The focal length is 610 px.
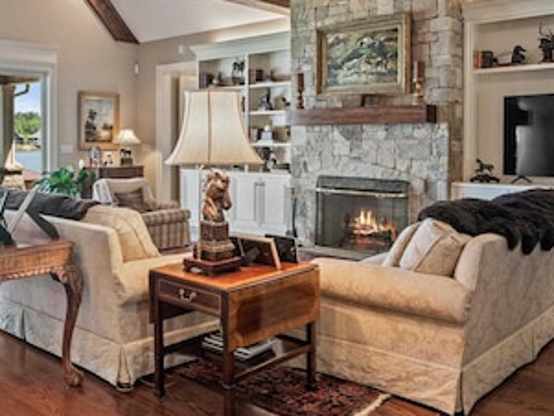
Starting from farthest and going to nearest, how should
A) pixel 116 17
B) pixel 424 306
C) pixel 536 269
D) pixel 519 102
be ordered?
pixel 116 17, pixel 519 102, pixel 536 269, pixel 424 306

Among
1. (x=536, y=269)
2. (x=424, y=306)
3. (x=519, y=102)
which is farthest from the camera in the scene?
(x=519, y=102)

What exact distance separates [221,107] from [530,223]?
5.90 feet

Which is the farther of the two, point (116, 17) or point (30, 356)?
point (116, 17)

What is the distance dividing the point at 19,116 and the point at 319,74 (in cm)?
462

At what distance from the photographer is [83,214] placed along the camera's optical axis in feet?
10.7

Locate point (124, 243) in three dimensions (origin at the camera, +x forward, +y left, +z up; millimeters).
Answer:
(3241, 833, -193)

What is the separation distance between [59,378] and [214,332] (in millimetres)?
881

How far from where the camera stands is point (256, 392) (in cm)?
322

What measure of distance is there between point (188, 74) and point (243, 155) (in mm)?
7515

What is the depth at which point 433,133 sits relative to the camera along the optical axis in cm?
635

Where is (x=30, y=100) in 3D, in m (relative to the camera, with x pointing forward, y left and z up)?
(8.62, 3.73, 1.62)

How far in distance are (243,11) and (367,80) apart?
245cm

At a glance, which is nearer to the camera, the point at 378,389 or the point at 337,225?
the point at 378,389

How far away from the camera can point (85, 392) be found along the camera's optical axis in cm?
311

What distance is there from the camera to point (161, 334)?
10.1ft

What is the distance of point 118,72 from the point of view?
31.8 feet

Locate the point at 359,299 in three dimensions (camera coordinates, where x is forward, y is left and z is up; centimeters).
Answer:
(327, -40, -45)

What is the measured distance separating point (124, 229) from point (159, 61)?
6.92 m

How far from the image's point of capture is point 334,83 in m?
6.88

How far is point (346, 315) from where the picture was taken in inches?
133

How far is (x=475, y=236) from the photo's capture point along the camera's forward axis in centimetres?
319

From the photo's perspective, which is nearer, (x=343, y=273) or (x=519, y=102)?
(x=343, y=273)
